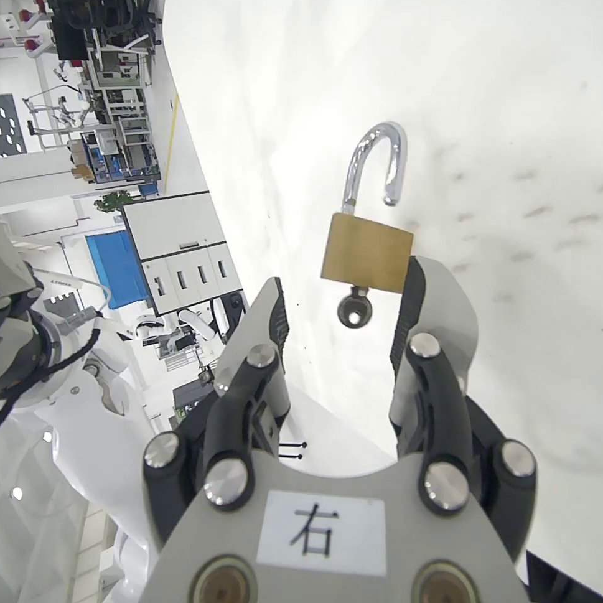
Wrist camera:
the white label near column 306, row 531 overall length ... 2.2 centimeters
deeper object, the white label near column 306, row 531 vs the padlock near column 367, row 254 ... the padlock
